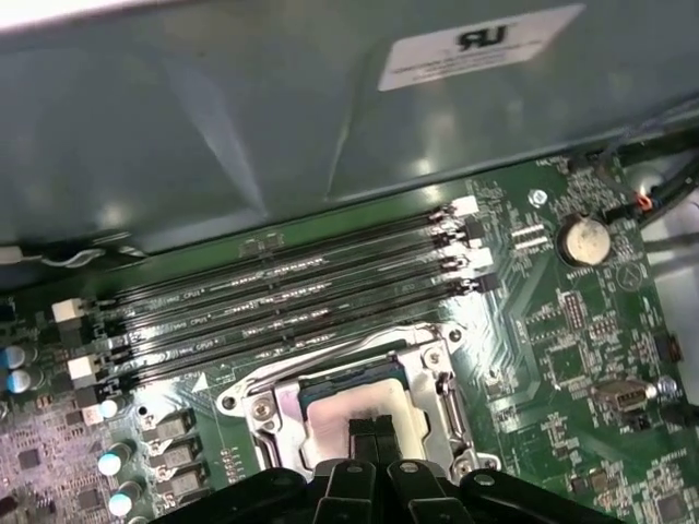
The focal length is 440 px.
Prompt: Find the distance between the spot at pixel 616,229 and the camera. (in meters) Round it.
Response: 0.19 meters

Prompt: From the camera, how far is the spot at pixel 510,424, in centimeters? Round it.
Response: 18 centimeters

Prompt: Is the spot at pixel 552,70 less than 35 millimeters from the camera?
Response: No

